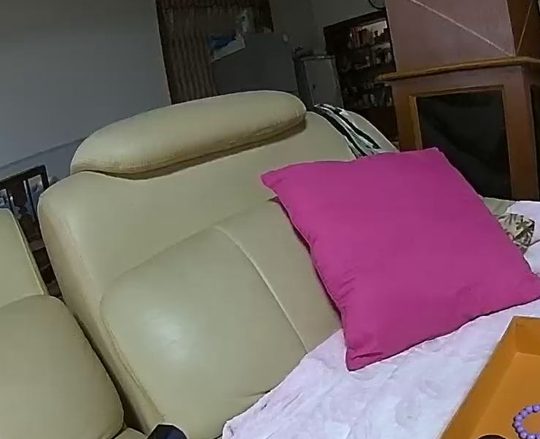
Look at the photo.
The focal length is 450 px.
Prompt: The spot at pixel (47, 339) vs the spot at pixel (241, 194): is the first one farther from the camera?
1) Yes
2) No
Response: 2)

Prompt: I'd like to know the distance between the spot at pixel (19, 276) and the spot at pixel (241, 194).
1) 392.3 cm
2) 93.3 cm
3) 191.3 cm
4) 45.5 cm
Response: 4)

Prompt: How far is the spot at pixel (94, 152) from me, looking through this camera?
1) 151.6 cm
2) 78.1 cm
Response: 2)

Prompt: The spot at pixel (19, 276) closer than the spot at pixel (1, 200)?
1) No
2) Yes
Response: 2)

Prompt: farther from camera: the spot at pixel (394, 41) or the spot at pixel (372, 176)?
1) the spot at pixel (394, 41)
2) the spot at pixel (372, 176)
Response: 1)

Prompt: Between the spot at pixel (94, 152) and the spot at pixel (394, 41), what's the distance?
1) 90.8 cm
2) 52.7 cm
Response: 1)

